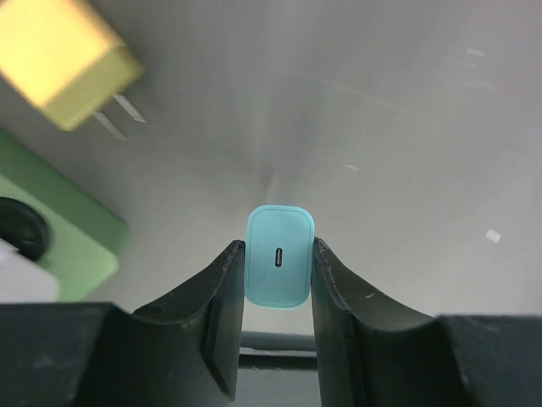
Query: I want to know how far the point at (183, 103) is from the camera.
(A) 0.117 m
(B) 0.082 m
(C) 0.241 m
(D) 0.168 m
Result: (D)
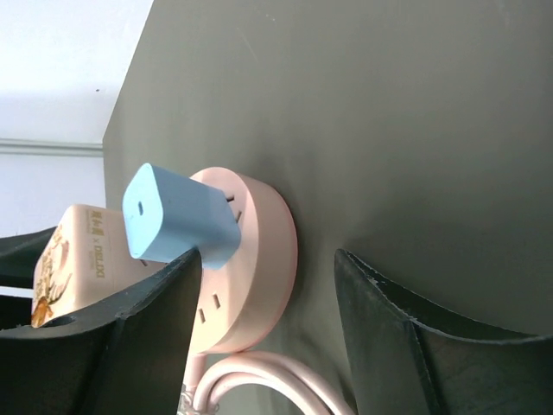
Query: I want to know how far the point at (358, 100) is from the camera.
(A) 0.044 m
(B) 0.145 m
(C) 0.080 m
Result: (B)
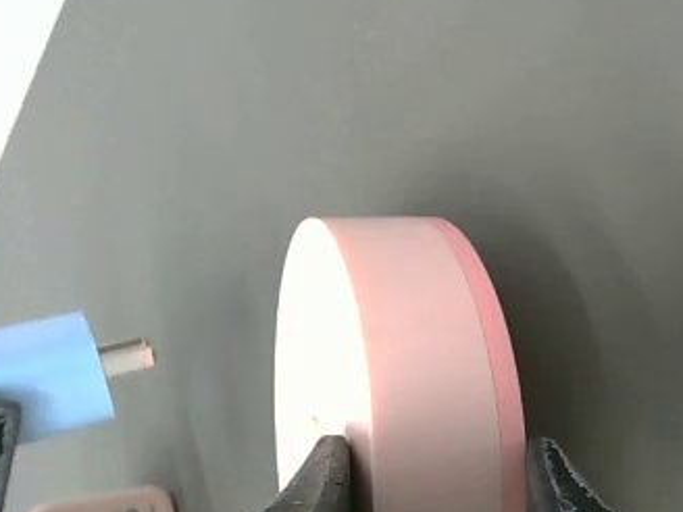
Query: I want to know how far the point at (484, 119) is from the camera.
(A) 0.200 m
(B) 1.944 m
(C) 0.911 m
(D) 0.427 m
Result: (A)
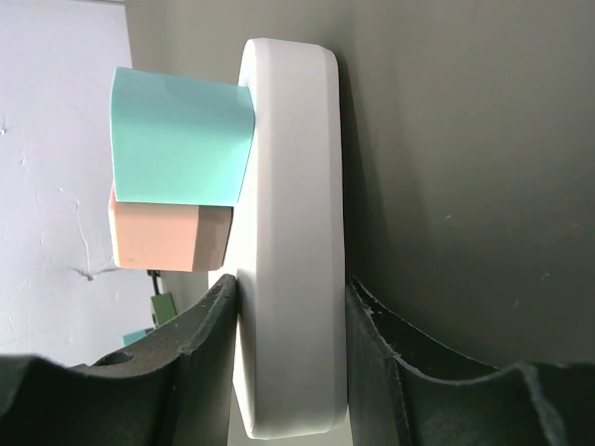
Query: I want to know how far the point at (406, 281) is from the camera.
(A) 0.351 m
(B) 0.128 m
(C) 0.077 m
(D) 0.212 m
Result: (B)
